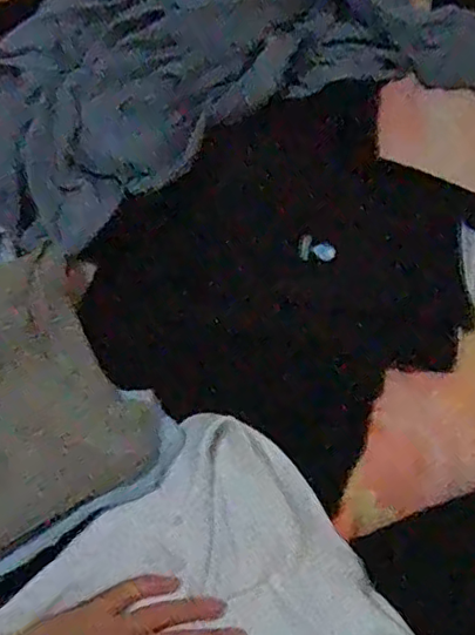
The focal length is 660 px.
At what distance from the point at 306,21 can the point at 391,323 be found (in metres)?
0.32

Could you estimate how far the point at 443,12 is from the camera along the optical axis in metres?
0.73

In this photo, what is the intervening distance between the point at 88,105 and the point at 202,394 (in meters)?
0.29

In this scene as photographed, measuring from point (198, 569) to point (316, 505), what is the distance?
0.10 meters

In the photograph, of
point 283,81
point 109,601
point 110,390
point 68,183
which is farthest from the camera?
point 283,81

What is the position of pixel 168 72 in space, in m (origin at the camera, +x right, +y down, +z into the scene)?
(-0.065, -0.228, 0.621)

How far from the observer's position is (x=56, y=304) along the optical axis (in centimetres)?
53.3

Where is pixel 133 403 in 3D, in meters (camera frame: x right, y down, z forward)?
(-0.083, 0.068, 0.520)

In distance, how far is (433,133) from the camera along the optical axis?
0.68 meters

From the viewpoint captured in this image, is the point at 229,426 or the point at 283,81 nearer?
the point at 229,426

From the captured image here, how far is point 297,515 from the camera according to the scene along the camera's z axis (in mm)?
501

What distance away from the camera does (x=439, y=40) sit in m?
0.72

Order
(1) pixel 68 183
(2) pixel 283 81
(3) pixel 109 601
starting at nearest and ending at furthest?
(3) pixel 109 601 < (1) pixel 68 183 < (2) pixel 283 81

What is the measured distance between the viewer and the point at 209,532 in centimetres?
48.7

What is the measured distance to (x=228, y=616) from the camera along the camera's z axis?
1.526 ft

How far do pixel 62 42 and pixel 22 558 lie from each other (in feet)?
1.50

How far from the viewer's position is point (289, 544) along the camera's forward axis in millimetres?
489

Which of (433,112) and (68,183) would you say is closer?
(68,183)

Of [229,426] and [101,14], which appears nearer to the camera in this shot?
[229,426]

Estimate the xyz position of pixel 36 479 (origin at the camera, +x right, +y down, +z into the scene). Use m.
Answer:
(-0.145, 0.117, 0.471)

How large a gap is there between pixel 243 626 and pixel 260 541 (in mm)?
59

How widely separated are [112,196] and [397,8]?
0.38 meters

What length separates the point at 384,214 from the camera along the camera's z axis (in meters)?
0.62
